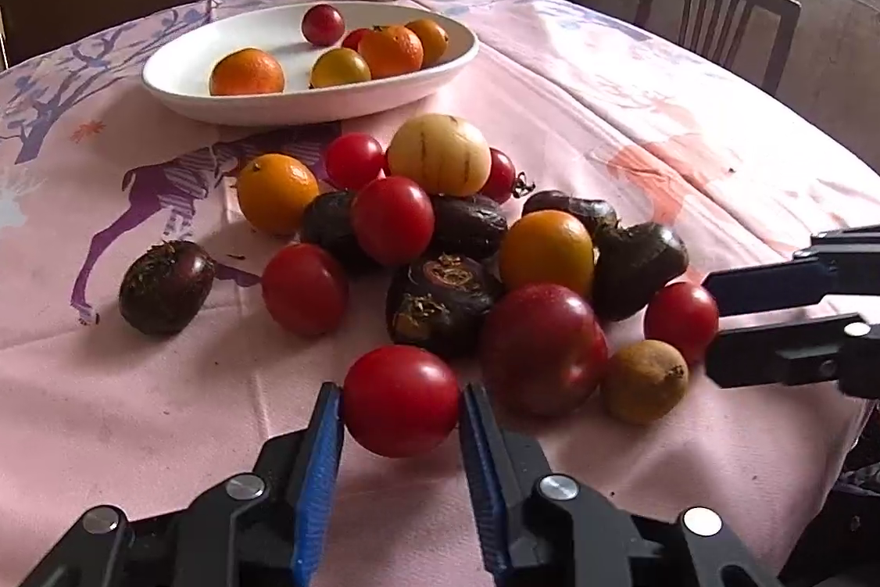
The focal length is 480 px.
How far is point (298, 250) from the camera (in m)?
0.168
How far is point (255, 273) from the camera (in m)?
0.199
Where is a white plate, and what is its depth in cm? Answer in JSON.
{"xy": [178, 69], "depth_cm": 33.3}
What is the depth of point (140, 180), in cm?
25.4
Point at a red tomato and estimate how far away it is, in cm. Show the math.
Pixel: (399, 394)
Opposite edges: (396, 456), (404, 345)
Span in the image = √((404 - 396)² + (456 - 345)²) = 111 px
True span ≈ 2.8 cm
Depth = focal length · true span / span in the image = 480 · 2.8 / 111 = 12.1 cm
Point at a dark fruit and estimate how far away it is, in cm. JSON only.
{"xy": [165, 288], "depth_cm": 16.4}
